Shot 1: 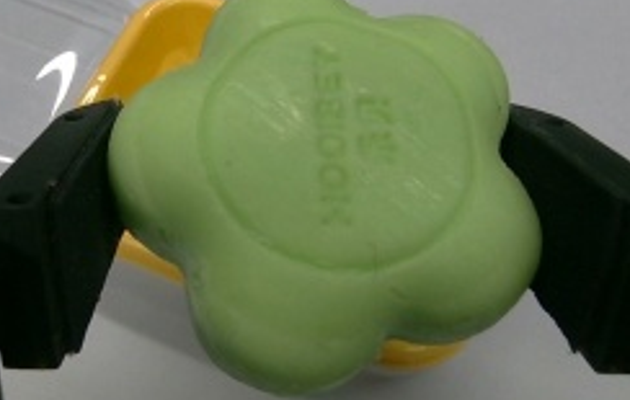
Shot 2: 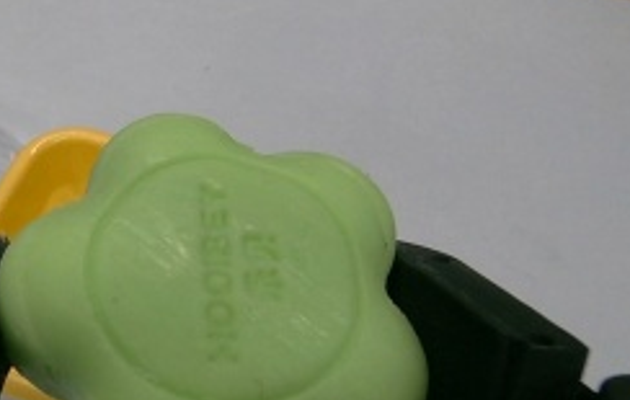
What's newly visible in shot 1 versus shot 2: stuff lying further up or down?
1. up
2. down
2
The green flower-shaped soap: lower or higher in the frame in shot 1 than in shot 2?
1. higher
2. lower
1
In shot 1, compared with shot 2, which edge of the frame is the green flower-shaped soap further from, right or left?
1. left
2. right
1
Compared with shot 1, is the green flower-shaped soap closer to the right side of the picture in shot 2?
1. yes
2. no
2
